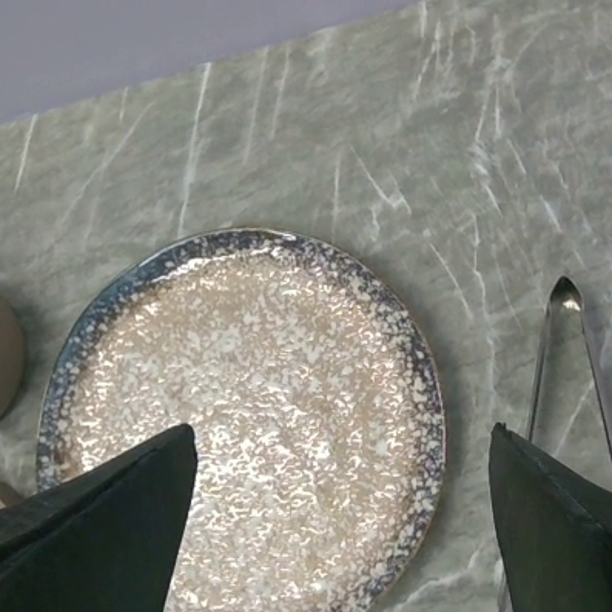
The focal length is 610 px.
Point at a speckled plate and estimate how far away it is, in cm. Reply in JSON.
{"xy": [258, 338], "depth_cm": 39.7}
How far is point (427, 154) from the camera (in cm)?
40.0
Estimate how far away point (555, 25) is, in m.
0.39
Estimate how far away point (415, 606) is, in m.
0.36
